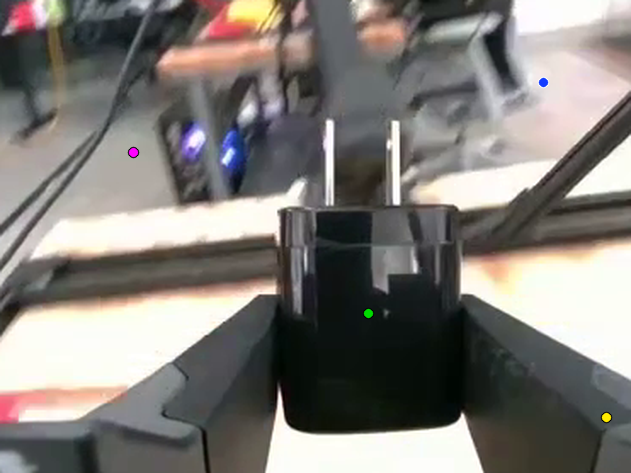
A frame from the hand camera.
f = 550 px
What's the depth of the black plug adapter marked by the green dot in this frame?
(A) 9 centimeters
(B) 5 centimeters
A

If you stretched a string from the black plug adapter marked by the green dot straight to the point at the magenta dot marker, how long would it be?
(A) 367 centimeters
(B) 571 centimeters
A

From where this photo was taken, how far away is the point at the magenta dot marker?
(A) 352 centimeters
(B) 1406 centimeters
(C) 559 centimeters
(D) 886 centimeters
A

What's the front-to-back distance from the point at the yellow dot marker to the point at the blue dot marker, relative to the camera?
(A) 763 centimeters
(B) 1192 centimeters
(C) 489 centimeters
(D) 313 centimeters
D

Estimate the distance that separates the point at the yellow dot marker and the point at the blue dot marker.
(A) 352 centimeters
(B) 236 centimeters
A

